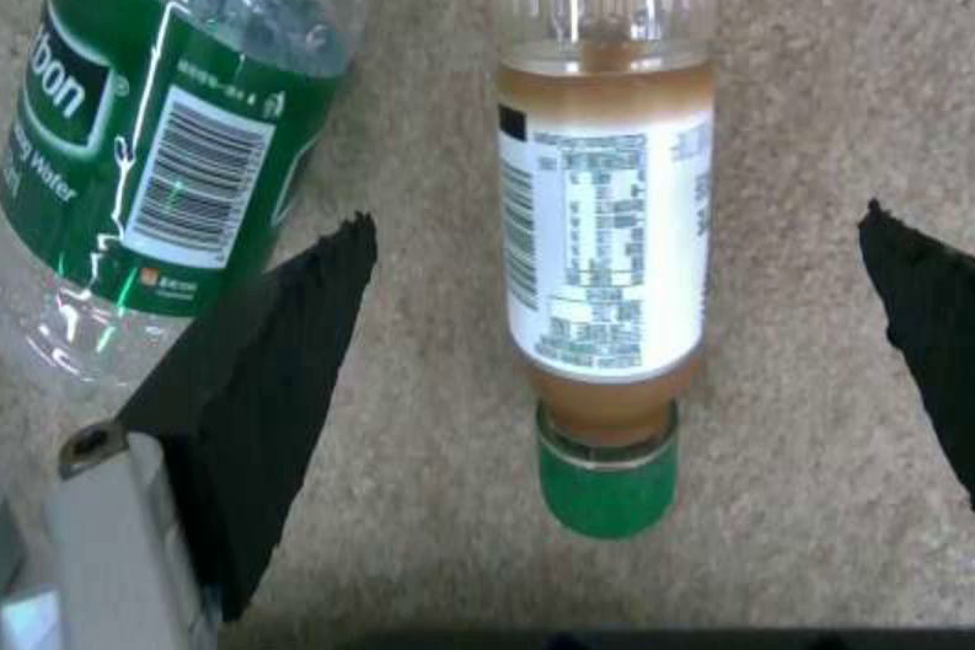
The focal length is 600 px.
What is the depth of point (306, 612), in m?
0.237
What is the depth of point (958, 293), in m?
0.098
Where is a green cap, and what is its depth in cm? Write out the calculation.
Pixel: (609, 494)
Edge pixels: (540, 471), (675, 471)
Size in pixels = 675 - 540 = 135 px
Physical size ≈ 3.6 cm
Depth = focal length · physical size / size in pixels = 600 · 3.6 / 135 = 16.0 cm
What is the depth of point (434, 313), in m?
0.199
